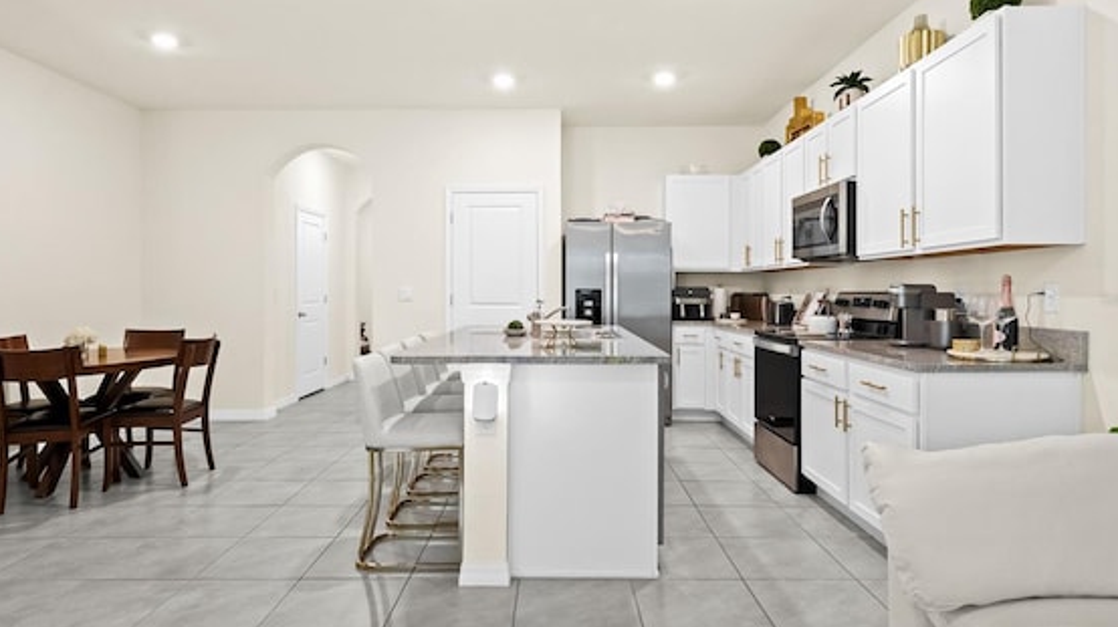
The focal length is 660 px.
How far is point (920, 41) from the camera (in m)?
3.131
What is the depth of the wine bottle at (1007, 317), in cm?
271.7
